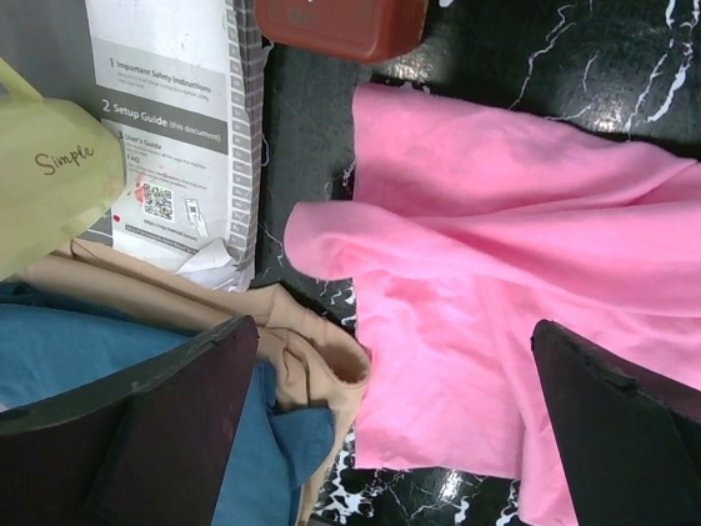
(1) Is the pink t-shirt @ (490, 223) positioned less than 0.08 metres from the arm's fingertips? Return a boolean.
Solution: false
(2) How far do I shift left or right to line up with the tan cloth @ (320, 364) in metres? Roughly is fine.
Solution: 0.05 metres left
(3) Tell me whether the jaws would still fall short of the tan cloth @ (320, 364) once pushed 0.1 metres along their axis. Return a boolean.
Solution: false
